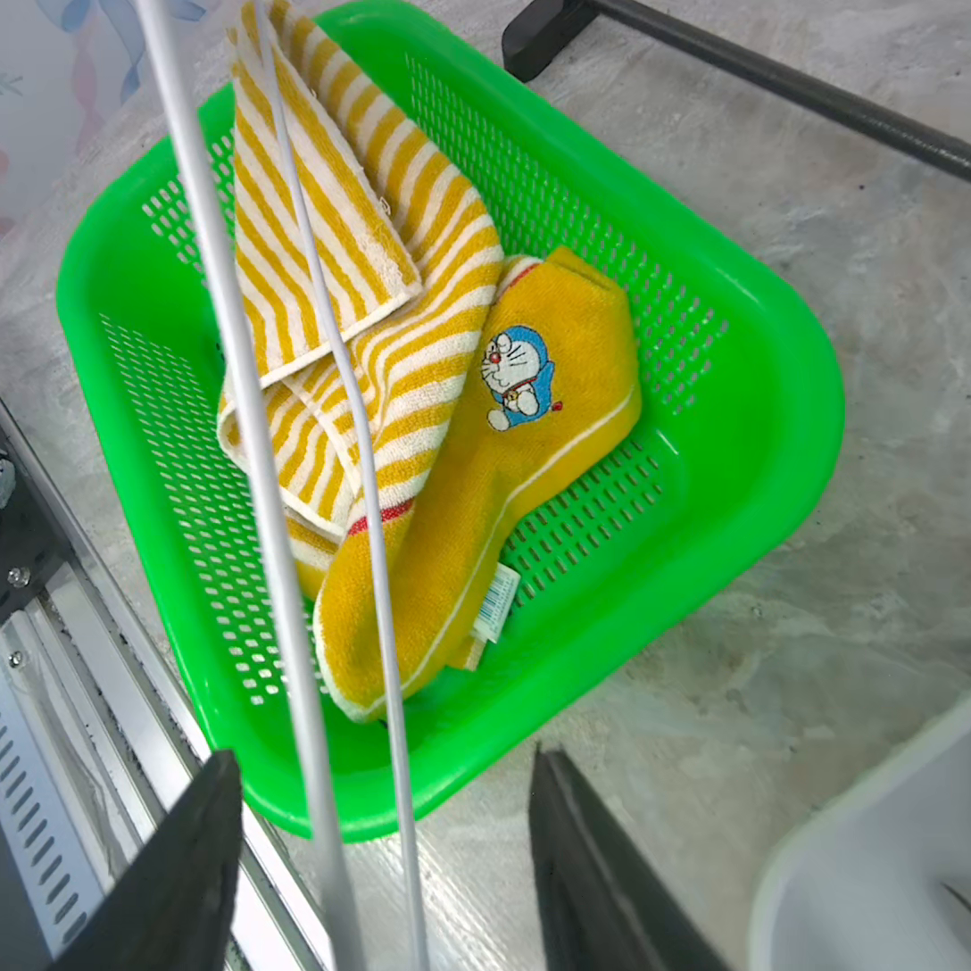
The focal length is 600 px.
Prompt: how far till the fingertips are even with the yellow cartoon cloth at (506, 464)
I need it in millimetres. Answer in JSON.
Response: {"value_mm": 199}

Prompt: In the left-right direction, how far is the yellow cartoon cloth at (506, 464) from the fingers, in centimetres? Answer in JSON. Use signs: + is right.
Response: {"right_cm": 5.0}

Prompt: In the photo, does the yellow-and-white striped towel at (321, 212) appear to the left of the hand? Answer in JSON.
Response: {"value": true}

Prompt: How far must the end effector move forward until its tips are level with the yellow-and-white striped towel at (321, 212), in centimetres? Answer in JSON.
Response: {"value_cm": 24.9}

